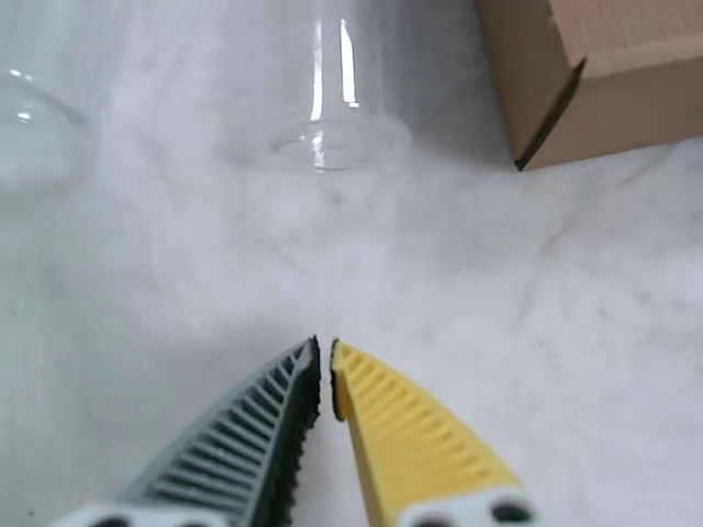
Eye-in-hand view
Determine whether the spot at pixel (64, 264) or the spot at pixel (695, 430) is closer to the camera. The spot at pixel (695, 430)
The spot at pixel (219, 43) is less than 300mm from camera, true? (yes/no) Yes
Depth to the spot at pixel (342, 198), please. 193mm
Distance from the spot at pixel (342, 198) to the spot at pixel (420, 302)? 50mm
